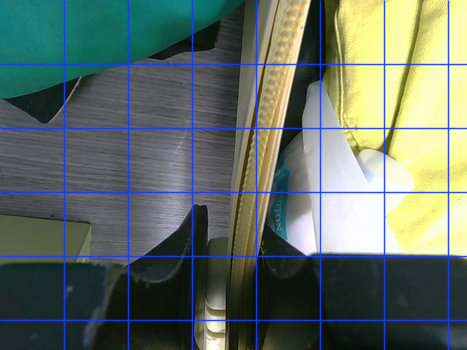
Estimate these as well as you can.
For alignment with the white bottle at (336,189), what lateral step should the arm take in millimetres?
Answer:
Right by 40 mm.
